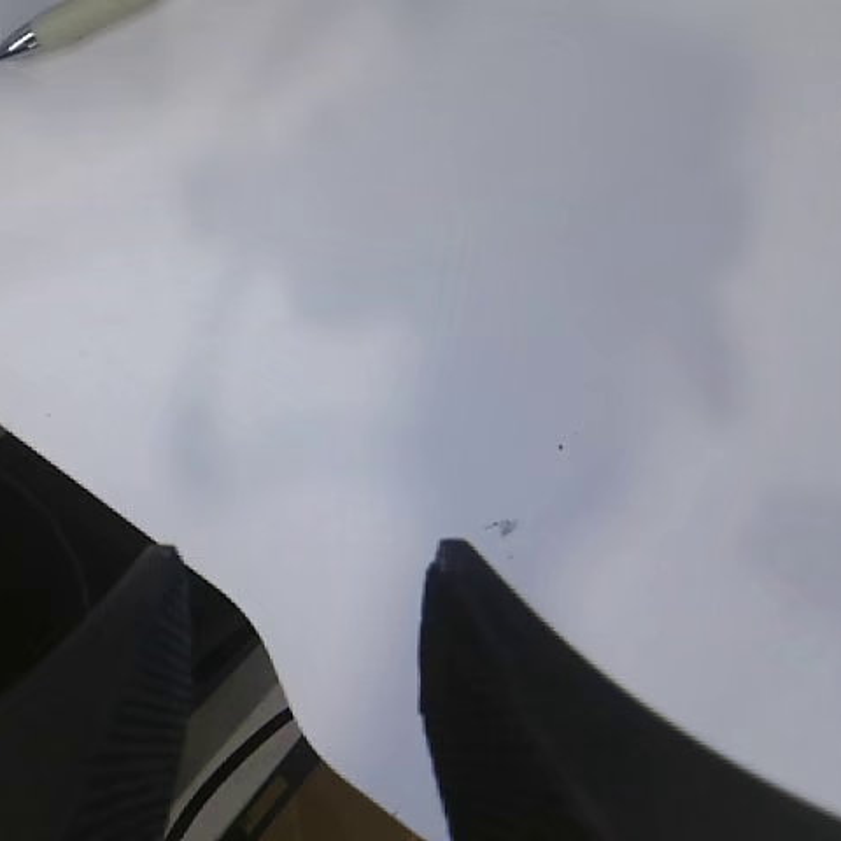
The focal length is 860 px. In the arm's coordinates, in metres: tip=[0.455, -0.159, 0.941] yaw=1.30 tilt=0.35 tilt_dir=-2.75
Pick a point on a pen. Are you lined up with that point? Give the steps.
Pen: at (55, 27)
Spot straight below the gripper: (394, 397)
Error right in the picture ≈ -0.110 m
Error up in the picture ≈ 0.115 m
Picture right, in the arm's axes = (cos(yaw), sin(yaw)) = (cos(1.30), sin(1.30)) = (0.267, 0.964)
Picture up, in the arm's axes = (-sin(yaw), cos(yaw)) = (-0.964, 0.267)
Move = error right * picture right + error up * picture up = -0.110 * (0.267, 0.964) + 0.115 * (-0.964, 0.267) = (-0.140, -0.075) m
New position = tip + move = (0.455, -0.159) + (-0.140, -0.075) = (0.315, -0.234) m
Length of the move = sqrt((-0.140)^2 + (-0.075)^2) = 0.159 m
Lined up (within 0.02 m)? 0.159 >= 0.02, so no
